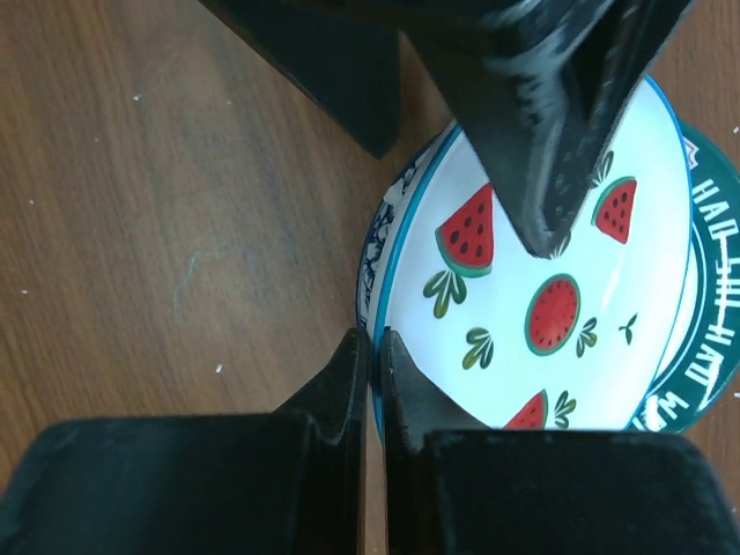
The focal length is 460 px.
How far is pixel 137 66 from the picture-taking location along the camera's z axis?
0.229 meters

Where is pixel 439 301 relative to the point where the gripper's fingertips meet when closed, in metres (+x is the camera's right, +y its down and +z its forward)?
(0.024, -0.012, 0.017)

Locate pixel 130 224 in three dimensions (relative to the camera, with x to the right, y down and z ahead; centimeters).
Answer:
(-13.4, -3.2, 24.3)

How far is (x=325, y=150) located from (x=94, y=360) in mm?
175

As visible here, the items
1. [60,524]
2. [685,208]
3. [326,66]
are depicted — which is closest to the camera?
[60,524]

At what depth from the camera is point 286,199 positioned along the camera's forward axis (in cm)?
24.7

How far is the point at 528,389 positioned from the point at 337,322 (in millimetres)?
111

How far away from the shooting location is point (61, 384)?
0.255 metres

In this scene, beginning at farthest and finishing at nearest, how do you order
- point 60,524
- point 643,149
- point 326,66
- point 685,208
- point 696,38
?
point 696,38 > point 685,208 > point 643,149 > point 326,66 > point 60,524

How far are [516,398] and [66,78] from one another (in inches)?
10.62

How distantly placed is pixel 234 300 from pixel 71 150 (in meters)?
0.113

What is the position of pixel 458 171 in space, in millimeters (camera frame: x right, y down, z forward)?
(26, -38, 151)

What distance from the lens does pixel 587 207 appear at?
0.199 meters

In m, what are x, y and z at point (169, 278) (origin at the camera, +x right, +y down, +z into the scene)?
(-0.116, -0.004, 0.249)

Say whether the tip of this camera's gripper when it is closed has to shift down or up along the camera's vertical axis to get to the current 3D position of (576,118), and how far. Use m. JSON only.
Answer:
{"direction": "up", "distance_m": 0.050}

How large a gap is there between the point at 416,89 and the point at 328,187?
0.070 metres

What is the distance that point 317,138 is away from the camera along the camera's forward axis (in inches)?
9.55

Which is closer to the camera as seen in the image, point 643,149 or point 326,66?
point 326,66

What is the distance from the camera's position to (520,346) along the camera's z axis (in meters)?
0.199

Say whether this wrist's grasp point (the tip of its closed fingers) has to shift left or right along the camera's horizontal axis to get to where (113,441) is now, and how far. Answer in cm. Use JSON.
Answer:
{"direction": "left", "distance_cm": 1.8}

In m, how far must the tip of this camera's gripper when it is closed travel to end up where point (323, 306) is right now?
0.114

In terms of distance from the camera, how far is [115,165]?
0.776 feet

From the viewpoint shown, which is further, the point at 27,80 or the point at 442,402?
the point at 27,80

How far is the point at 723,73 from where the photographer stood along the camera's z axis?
10.03 inches

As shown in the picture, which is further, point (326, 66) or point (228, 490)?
point (326, 66)

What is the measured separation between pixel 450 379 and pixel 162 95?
202 mm

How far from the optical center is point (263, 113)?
238mm
